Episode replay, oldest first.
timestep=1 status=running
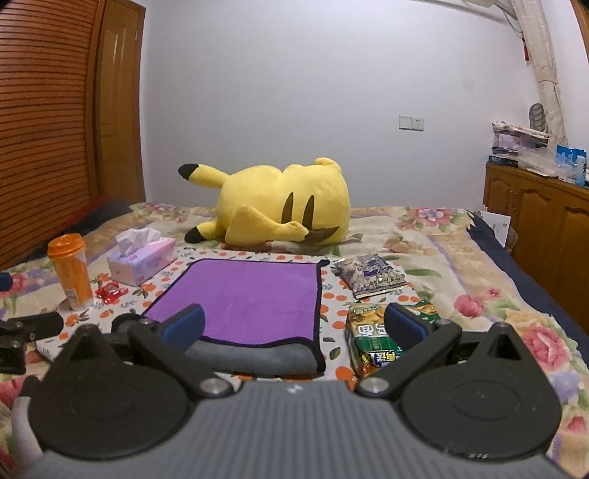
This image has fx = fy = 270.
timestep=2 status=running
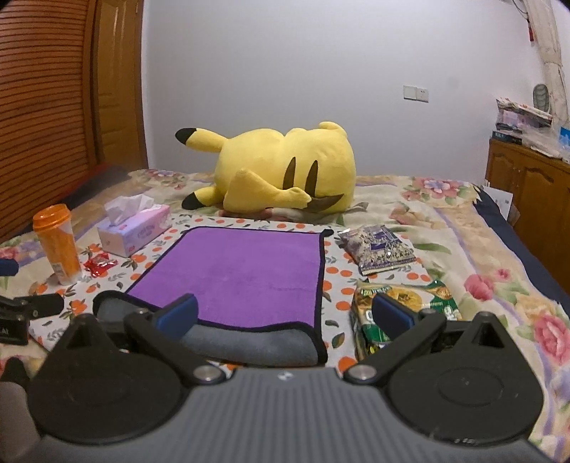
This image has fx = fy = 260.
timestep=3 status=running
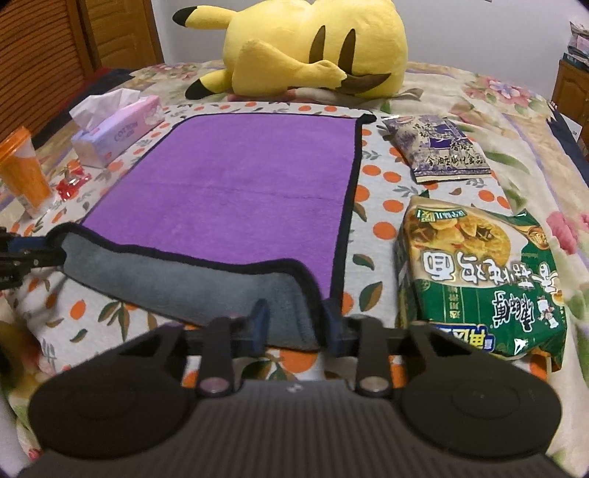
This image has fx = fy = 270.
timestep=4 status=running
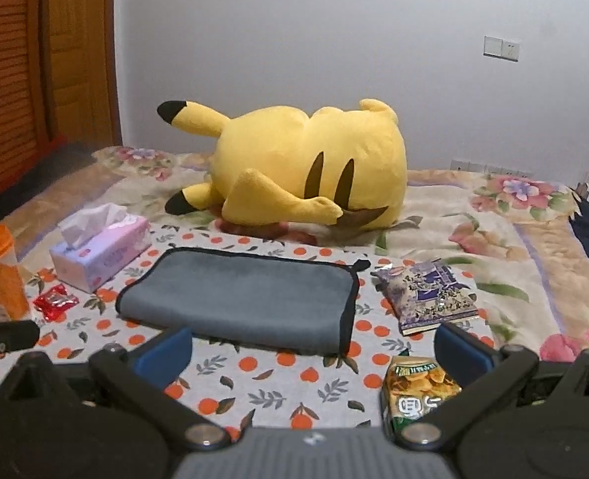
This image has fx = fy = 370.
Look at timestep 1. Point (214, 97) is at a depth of 1.655 m.
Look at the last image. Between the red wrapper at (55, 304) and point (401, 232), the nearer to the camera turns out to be the red wrapper at (55, 304).
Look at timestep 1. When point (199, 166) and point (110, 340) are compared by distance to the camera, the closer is point (110, 340).
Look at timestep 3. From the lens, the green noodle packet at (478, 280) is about 0.144 m away.
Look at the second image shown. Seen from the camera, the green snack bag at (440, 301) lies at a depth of 0.291 m.
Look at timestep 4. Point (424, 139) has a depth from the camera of 1.599 m.
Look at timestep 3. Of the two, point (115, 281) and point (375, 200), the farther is point (375, 200).
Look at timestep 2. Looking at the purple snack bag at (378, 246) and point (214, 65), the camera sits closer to the purple snack bag at (378, 246).
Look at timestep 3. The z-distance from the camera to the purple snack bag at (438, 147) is 0.272 m.
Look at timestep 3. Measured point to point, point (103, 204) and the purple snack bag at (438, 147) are 0.407 m apart.
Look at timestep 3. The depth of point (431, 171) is 0.270 m.
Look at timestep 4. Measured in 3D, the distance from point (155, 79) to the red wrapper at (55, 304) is 1.691 m.
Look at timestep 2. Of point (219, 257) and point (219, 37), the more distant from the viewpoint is point (219, 37).
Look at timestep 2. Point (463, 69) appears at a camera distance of 1.196 m.
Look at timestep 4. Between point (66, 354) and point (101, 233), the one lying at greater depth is point (101, 233).
